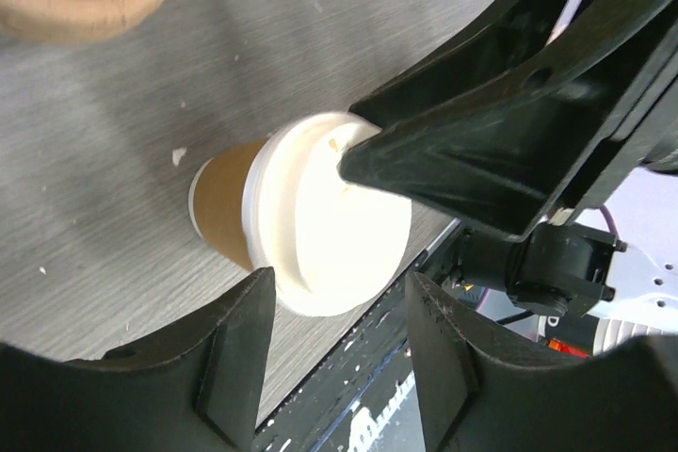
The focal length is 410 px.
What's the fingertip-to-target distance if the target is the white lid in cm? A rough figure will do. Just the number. 2
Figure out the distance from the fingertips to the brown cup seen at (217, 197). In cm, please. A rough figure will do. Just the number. 8
